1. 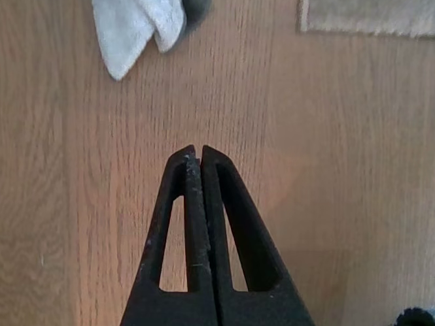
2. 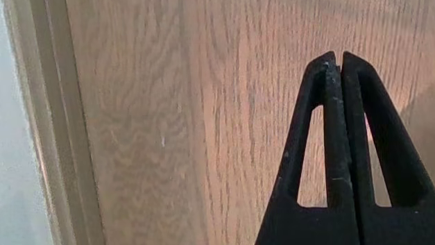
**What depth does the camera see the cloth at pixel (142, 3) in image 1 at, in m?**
0.447

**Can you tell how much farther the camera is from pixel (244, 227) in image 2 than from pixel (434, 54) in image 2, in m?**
0.140

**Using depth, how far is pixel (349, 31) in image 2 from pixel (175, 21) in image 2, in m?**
0.181

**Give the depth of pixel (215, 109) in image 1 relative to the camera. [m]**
0.540

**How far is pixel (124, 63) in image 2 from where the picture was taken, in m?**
0.507

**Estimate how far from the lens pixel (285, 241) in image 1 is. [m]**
0.576

